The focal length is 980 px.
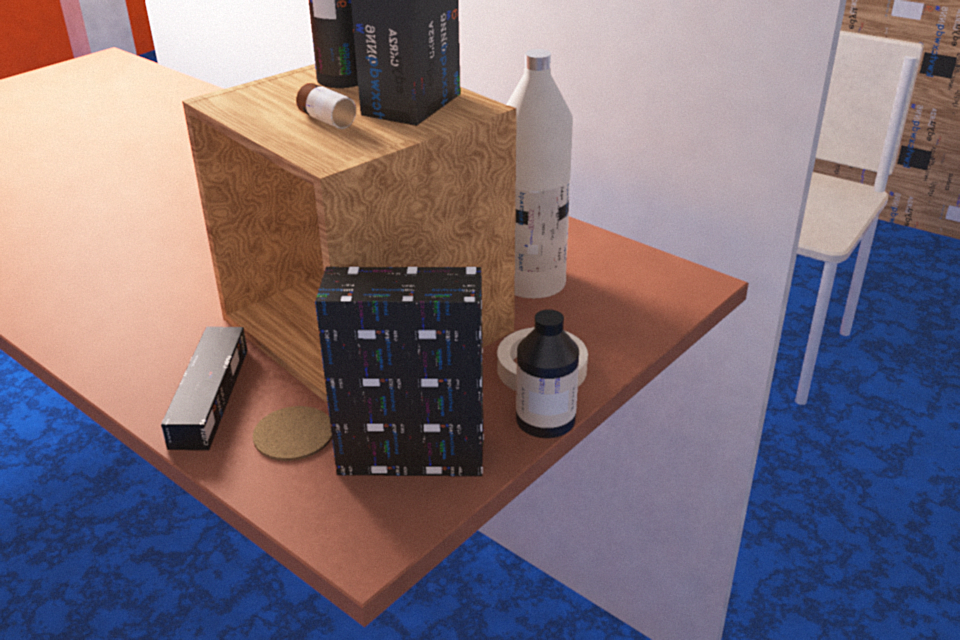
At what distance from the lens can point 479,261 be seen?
3.656 feet

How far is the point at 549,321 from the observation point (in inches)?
39.01

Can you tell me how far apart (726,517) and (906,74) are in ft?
4.405

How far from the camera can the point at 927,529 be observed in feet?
7.209

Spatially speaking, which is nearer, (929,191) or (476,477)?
(476,477)

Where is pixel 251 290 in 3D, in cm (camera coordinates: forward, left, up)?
(123.8, 29.0, 3.7)

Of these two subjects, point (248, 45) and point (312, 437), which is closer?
point (312, 437)

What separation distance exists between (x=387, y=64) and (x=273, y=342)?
375 millimetres

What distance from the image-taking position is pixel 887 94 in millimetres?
2457

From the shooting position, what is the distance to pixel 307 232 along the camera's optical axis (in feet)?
4.134

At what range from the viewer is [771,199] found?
1.346 m

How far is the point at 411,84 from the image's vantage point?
990 millimetres

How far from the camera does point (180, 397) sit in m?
1.051

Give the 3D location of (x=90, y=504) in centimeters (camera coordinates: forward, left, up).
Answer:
(229.1, 91.4, -43.3)

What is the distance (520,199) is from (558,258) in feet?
0.335

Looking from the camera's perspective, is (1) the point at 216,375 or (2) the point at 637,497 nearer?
(1) the point at 216,375

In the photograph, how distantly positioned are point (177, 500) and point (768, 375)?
145.1 centimetres
